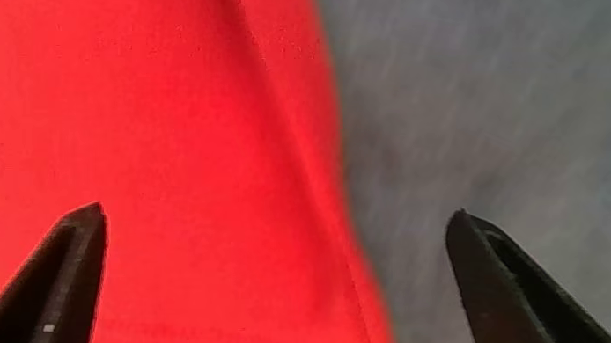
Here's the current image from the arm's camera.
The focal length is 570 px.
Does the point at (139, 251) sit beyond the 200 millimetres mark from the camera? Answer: no
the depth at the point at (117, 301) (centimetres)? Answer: 17
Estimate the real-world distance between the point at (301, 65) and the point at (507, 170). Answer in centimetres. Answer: 5
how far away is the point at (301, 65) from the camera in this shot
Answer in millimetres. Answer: 115
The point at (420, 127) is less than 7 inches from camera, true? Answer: yes
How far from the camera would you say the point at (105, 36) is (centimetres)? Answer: 13
